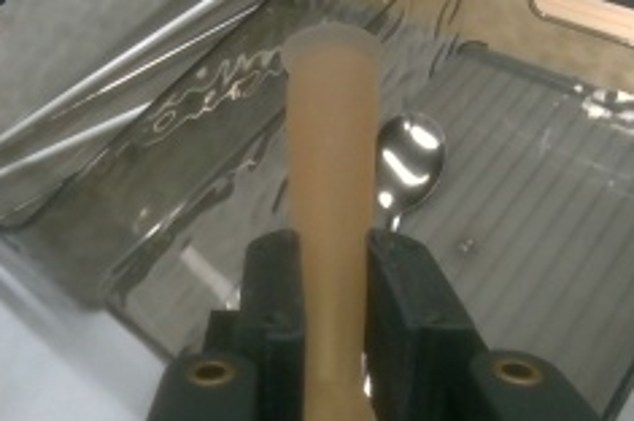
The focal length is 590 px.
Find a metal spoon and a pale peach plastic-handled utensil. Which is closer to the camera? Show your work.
Metal spoon: at (408, 138), depth ≈ 28.1 cm
Pale peach plastic-handled utensil: at (330, 55), depth ≈ 9.3 cm
Depths: 9.3 < 28.1
Answer: pale peach plastic-handled utensil
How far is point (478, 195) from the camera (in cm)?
28.8
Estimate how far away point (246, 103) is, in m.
0.30
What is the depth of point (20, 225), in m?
0.23
